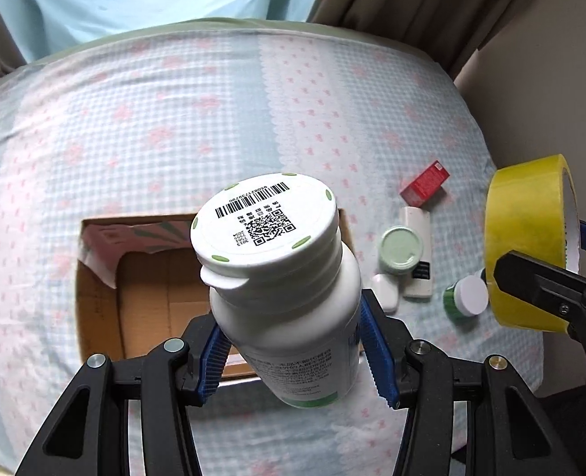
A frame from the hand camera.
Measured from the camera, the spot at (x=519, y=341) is 16 inches away.
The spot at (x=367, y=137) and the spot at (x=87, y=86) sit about 25 inches from each other.
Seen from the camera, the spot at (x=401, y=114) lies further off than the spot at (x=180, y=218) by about 10 inches.
